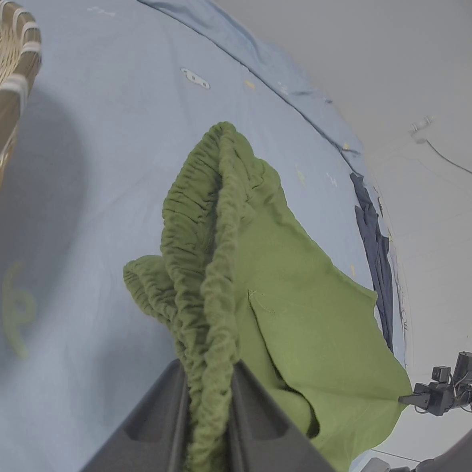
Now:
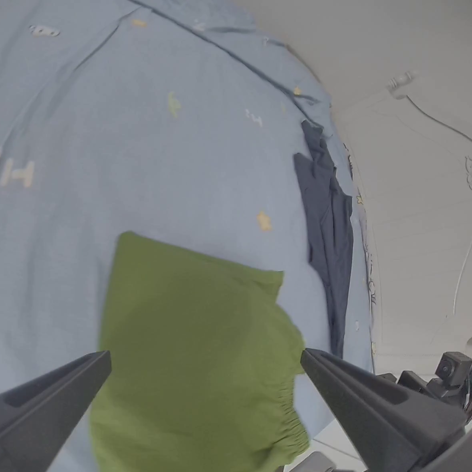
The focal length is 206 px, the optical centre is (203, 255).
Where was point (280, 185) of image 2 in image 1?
[354, 237]
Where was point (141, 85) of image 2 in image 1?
[280, 155]
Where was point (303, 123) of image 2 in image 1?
[351, 176]
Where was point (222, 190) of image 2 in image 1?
[334, 247]
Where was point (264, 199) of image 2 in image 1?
[350, 251]
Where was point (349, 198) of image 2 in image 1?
[386, 239]
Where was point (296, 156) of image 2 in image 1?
[355, 209]
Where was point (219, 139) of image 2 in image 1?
[324, 204]
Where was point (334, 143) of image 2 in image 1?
[369, 188]
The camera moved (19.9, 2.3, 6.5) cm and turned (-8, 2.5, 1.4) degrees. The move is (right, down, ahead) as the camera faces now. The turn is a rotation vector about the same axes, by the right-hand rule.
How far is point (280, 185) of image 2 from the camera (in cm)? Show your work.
Same point in image 1: (354, 237)
Lens distortion: too large to triangulate
Depth by eye ≈ 38.4 cm
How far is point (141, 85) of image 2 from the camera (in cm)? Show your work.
Same point in image 1: (280, 155)
Lens distortion: too large to triangulate
Depth by eye ≈ 23.2 cm
